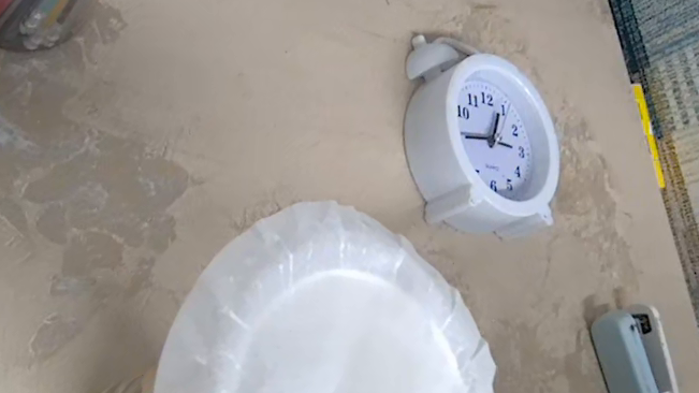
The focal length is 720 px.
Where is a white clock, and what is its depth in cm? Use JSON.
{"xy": [483, 139], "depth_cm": 47.6}
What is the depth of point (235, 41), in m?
0.412
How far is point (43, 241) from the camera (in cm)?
32.8
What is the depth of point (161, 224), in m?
0.361
